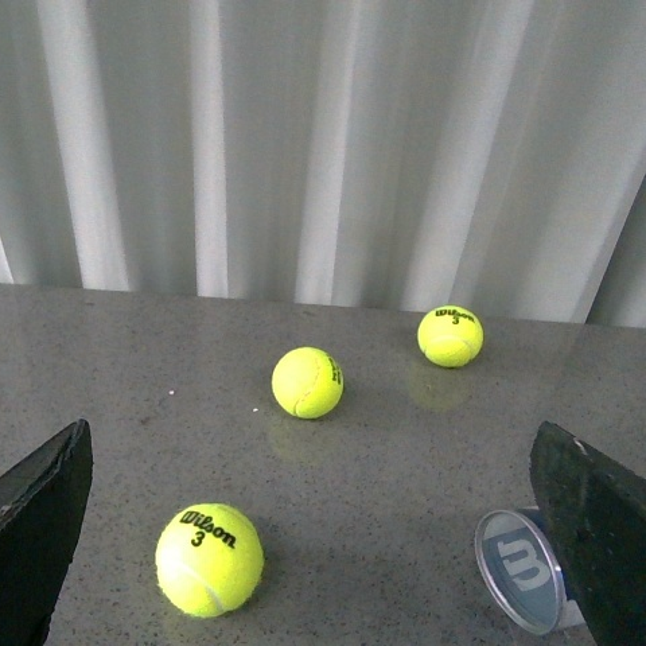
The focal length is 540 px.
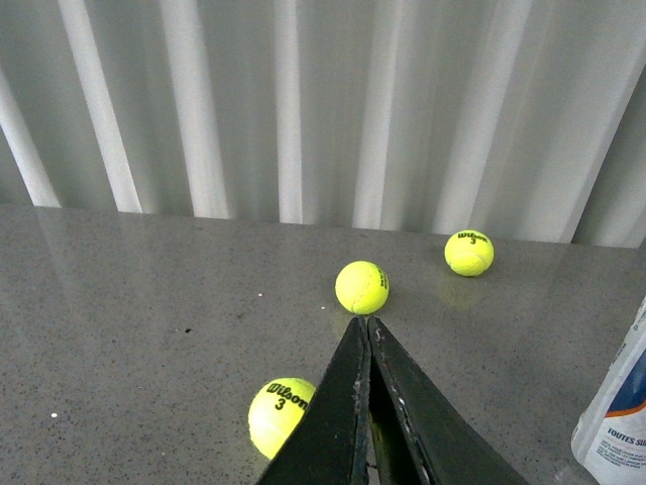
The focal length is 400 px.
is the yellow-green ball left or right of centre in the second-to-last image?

Left

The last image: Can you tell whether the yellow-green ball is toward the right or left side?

Right

